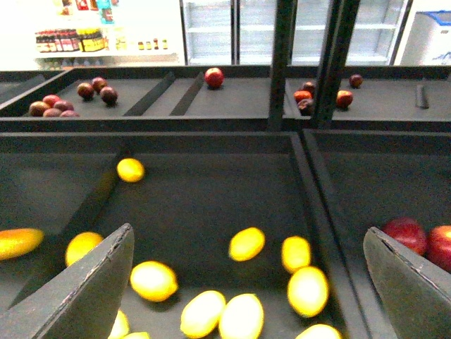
### With 400 mm more along my pointing direction, would I still be short of the yellow fruit seen at [198, 320]? Return a boolean.
false

### How far do I need to slide sideways to line up with the yellow fruit seen at [198, 320]? Roughly is fine. Reply in plain English.
From here, 52 mm to the left.

### In the gripper frame, how far must I translate up or down so I'm aligned with the yellow fruit seen at [198, 320]? Roughly is fine. Reply in plain English.
The yellow fruit seen at [198, 320] is 350 mm down.

